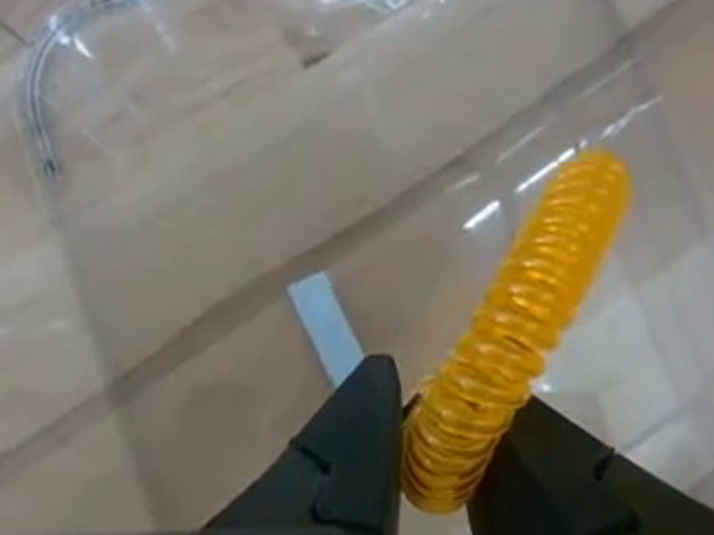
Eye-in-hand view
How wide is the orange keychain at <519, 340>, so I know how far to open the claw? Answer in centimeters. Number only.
1.0
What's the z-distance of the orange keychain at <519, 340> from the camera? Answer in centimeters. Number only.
8.5
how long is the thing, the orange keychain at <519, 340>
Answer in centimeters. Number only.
5.1
